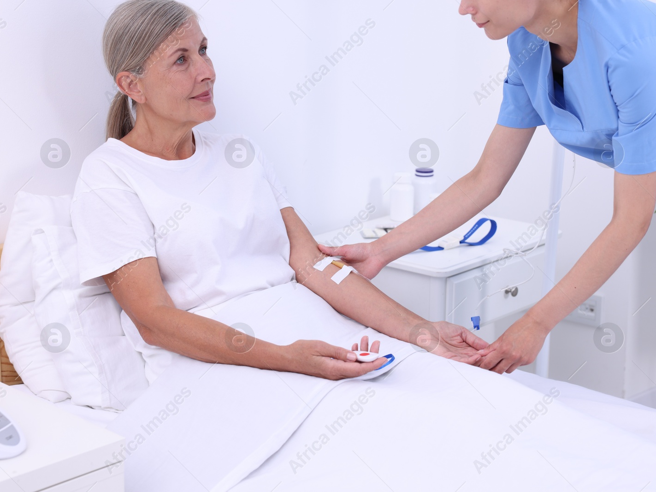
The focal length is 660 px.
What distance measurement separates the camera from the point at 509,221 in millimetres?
2197

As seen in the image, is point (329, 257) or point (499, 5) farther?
point (329, 257)

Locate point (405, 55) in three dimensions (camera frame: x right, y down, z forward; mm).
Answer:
(268, -658, 2262)

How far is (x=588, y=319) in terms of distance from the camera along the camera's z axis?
2400mm

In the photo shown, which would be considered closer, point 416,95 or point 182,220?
point 182,220

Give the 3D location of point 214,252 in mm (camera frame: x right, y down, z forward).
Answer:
(-241, 15, 1392)

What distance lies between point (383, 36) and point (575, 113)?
1.06m

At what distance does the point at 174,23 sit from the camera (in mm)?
1381

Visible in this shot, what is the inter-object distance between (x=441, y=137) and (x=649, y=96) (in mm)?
1401

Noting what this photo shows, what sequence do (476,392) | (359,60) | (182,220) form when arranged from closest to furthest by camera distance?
(476,392), (182,220), (359,60)

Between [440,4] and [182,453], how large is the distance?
6.04 feet

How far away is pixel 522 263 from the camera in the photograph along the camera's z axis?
1.95 meters

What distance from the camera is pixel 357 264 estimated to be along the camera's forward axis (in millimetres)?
1609

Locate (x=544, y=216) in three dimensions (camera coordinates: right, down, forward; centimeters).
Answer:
(81, -11, 246)

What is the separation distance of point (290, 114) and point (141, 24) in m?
0.69

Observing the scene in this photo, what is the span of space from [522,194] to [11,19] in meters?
1.90

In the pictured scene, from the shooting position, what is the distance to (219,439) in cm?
109

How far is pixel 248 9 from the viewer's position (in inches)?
71.1

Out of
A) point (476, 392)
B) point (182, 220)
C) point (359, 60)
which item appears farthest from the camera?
point (359, 60)

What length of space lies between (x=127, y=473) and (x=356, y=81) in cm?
146

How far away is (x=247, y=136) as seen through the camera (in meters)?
1.77

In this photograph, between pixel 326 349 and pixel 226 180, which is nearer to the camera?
pixel 326 349

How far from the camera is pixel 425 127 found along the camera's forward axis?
7.85ft
